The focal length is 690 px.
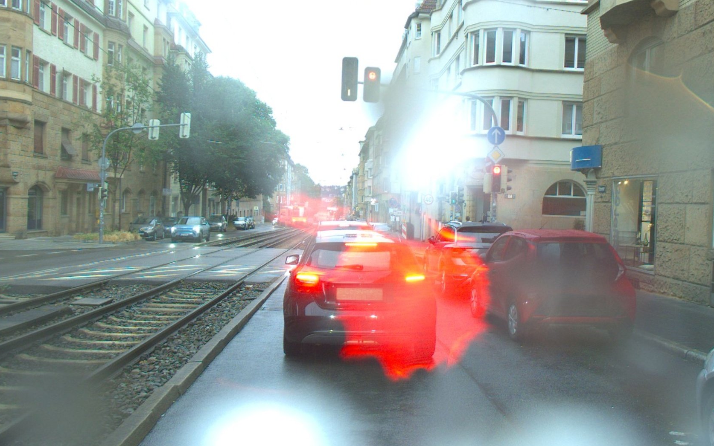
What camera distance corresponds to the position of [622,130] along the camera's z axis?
16.9m

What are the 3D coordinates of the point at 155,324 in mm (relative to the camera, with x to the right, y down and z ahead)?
(-3215, 1536, 10972)

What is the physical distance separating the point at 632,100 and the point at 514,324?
9.59m

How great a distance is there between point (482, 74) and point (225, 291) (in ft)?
72.6

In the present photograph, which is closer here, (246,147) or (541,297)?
(541,297)

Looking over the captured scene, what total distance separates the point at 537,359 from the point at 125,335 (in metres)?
5.70

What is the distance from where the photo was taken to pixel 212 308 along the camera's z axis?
12.4 metres

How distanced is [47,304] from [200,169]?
45.2 m

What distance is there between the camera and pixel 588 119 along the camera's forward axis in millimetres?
19182

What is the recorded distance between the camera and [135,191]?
181ft

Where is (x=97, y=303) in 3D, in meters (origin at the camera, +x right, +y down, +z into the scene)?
(-4.67, 1.38, 12.39)

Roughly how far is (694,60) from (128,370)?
11.9m

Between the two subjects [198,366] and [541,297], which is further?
[541,297]

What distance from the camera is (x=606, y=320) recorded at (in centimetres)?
901

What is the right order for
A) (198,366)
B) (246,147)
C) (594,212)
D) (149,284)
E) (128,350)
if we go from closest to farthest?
(198,366), (128,350), (149,284), (594,212), (246,147)

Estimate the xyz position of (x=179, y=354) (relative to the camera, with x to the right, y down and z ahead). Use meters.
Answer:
(-2.07, 1.46, 8.00)

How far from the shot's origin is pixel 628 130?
16.6 metres

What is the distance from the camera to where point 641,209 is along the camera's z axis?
17.3 meters

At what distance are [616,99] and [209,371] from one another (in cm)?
1375

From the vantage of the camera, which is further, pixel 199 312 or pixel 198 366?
pixel 199 312

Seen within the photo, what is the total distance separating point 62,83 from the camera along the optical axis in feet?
131

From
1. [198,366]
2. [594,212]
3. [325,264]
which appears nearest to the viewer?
[198,366]

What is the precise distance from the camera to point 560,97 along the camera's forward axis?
113 ft
